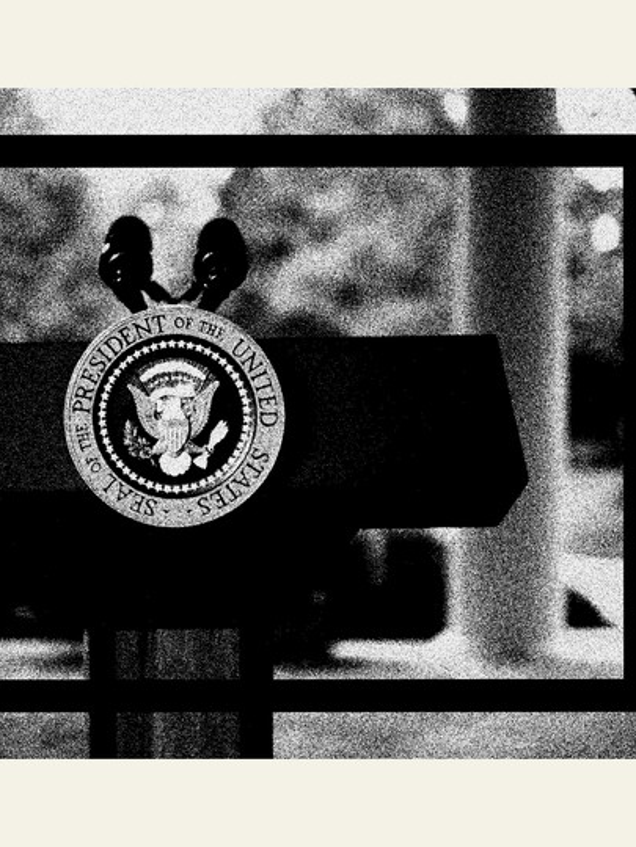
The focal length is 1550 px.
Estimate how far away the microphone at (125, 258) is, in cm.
260.0
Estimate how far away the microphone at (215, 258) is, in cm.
260.4
